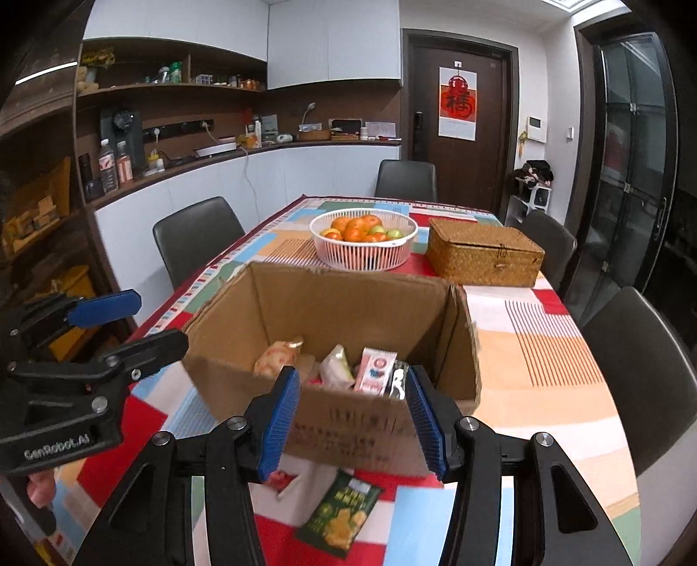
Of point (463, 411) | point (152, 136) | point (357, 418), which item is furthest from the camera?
point (152, 136)

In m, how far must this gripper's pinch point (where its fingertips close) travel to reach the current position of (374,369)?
0.165

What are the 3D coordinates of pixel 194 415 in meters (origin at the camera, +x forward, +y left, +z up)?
(0.280, 0.205, -0.150)

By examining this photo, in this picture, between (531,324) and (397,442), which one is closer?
(397,442)

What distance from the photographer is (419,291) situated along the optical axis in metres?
0.265

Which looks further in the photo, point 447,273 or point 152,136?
point 152,136

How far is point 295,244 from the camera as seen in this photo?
2.309ft

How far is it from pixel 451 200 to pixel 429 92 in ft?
3.383

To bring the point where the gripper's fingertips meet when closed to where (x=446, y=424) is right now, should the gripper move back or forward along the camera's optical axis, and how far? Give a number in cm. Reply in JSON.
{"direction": "back", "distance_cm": 5.1}

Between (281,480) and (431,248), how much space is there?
0.547m

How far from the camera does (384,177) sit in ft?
5.148

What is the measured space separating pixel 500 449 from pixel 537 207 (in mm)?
2236

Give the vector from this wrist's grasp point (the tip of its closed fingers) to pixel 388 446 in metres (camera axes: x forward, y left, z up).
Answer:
(0.053, -0.026, -0.075)

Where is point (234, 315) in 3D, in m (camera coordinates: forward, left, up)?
(0.270, 0.127, -0.017)

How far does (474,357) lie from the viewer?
0.557ft

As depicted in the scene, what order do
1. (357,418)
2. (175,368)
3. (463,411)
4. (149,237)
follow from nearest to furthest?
(463,411) < (357,418) < (175,368) < (149,237)

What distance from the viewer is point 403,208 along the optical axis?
100.1 centimetres

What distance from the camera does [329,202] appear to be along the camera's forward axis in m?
1.079

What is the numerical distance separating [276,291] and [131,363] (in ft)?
0.724

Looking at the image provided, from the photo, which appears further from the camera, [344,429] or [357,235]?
[357,235]

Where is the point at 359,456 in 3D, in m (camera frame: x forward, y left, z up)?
(0.206, -0.006, -0.136)

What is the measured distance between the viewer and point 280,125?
75.45 inches

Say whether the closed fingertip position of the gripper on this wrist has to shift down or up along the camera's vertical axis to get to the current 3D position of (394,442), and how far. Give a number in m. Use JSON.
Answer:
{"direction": "down", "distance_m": 0.068}

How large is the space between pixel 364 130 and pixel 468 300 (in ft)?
6.148

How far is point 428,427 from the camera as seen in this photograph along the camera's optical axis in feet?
0.271

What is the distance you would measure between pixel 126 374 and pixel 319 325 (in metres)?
0.243

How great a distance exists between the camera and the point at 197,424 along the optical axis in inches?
10.63
